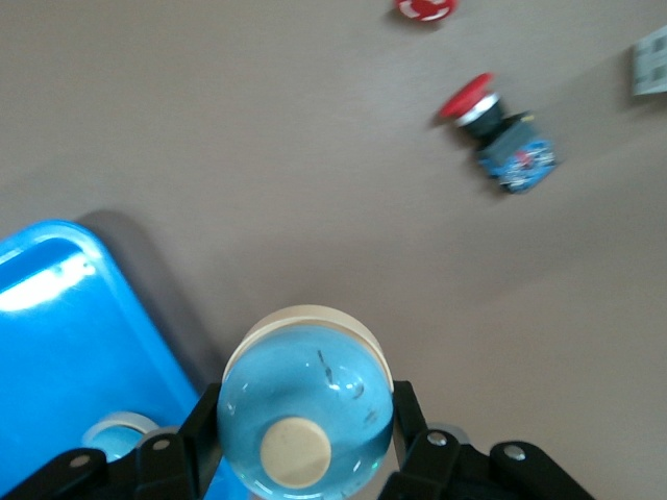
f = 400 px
Given the spot at (375, 379) and the spot at (205, 216), return the one closer to the camera. Answer: The spot at (375, 379), by the look of it.
Given the spot at (171, 458) and the spot at (488, 115), return the one closer to the camera. Answer: The spot at (171, 458), by the look of it.
I want to know how far the spot at (575, 92) is from the camera. Answer: I'd estimate 28.4 cm.
What's the depth to the spot at (241, 221)? Answer: The spot at (241, 221) sits about 29.7 cm away.
At what distance from the camera does the spot at (409, 228) appear? Answer: Estimated at 29.8 cm.
